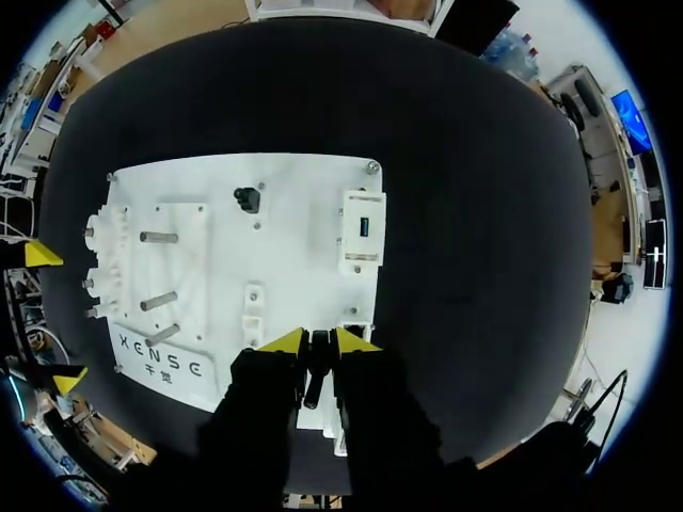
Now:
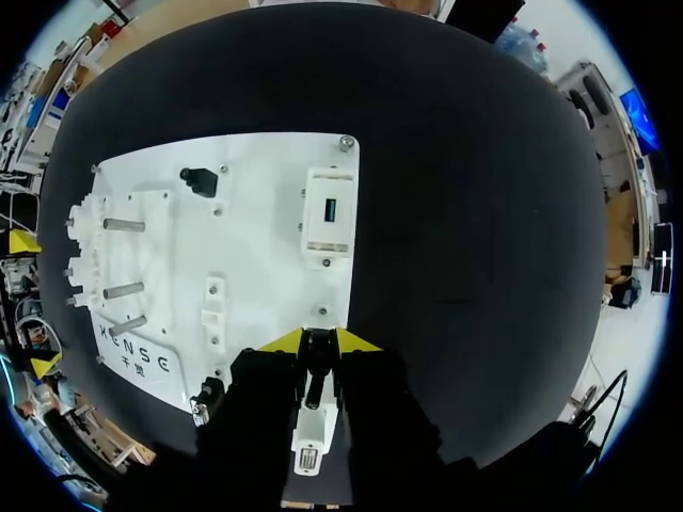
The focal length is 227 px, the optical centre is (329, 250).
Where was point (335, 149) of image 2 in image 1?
[363, 172]
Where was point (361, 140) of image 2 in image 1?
[382, 163]
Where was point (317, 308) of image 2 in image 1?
[348, 309]
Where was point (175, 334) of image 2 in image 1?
[211, 340]
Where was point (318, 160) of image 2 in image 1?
[348, 182]
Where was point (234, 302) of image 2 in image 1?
[273, 307]
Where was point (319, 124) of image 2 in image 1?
[345, 146]
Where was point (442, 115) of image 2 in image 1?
[448, 138]
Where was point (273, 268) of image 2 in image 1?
[311, 275]
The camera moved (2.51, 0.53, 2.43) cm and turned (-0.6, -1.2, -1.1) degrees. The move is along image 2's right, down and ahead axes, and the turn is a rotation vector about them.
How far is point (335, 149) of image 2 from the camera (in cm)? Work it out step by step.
In image 1: (363, 172)
Lens distortion: too large to triangulate
Depth by eye ≈ 13.9 cm
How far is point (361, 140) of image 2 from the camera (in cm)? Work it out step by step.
In image 1: (382, 163)
Lens distortion: too large to triangulate
Depth by eye ≈ 14.6 cm
